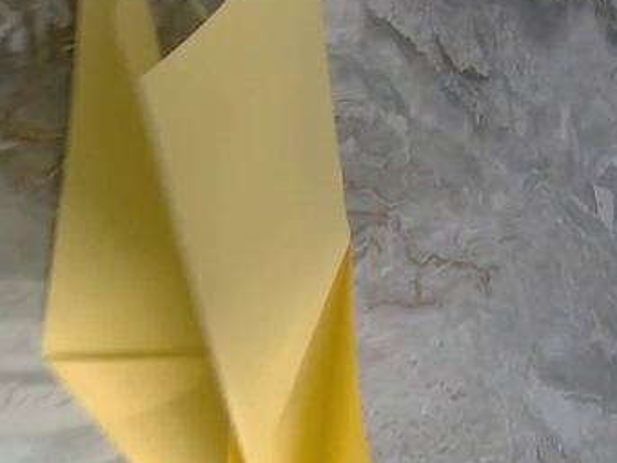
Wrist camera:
(1) Estimate the camera's range to the paper at [231, 260]. In centimetres, please.
Solution: It's about 13.6 centimetres away.
(2) Looking at this photo, is the spot at [229, 360] or the spot at [476, 213] farther from where the picture was taken?
Solution: Farther: the spot at [476, 213]
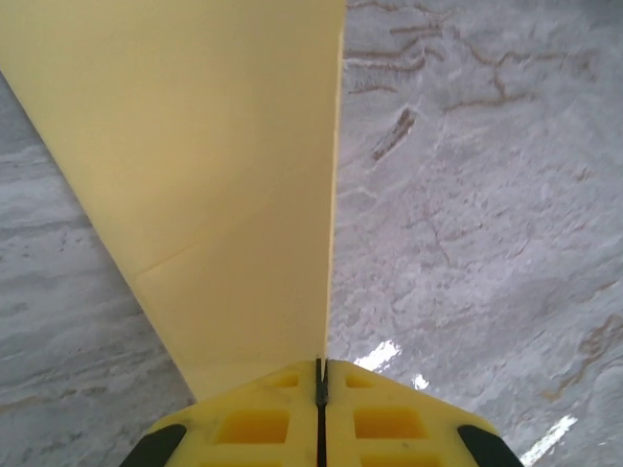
(3) Estimate the camera's range to the paper at [206, 167]. In centimetres, please.
Solution: It's about 11.5 centimetres away.
(4) Looking at this photo, is the spot at [383, 108] or the spot at [65, 313] farther from where the picture was taken?
Solution: Farther: the spot at [383, 108]
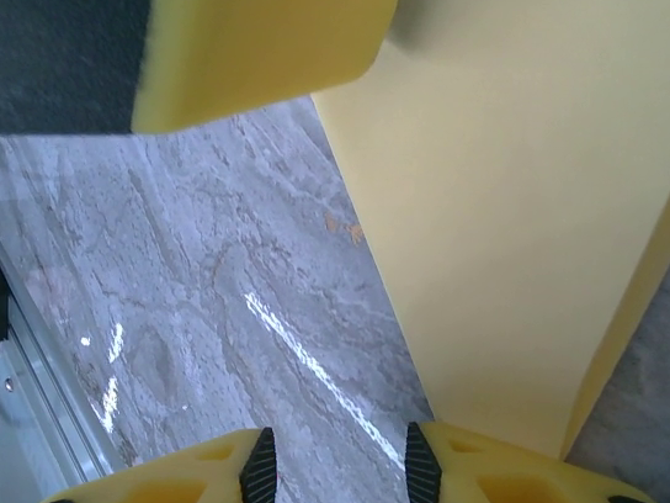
(5) Estimate the camera's range to the sheet at [520, 217]. In centimetres, please.
Solution: It's about 7.6 centimetres away.
(6) Looking at this photo, is the spot at [399, 471] or the spot at [504, 84] farther from where the picture was taken?
Solution: Farther: the spot at [399, 471]
